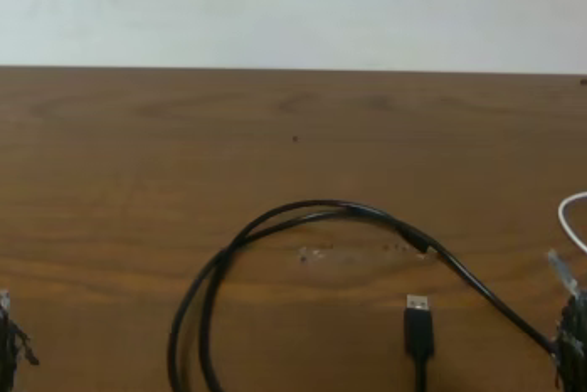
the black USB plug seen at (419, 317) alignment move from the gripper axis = right by 8.1 cm and down by 14.3 cm
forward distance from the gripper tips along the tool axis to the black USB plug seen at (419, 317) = 16.9 cm
